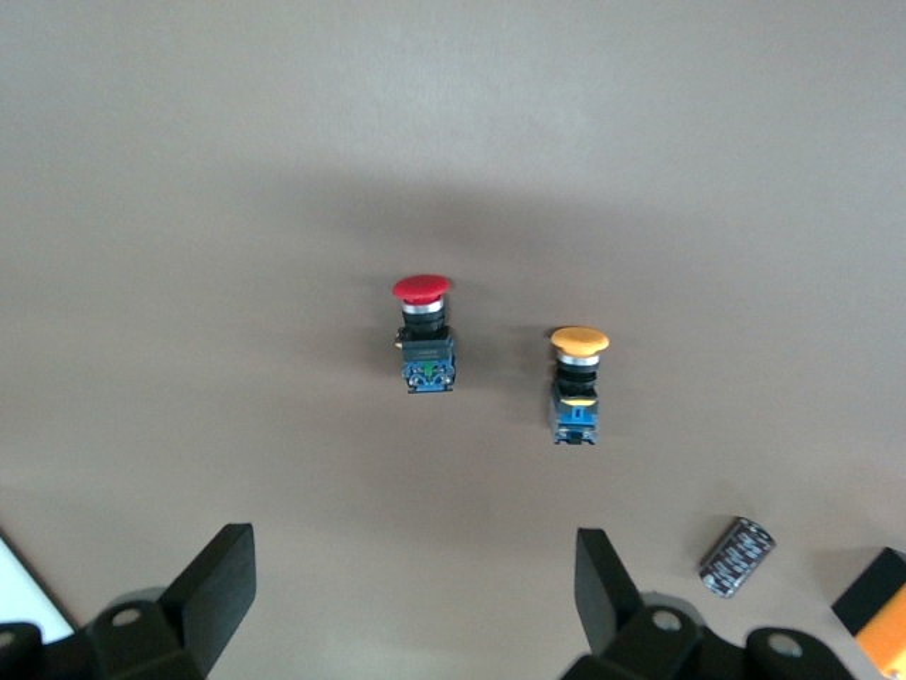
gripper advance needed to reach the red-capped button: 21 cm
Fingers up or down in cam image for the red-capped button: up
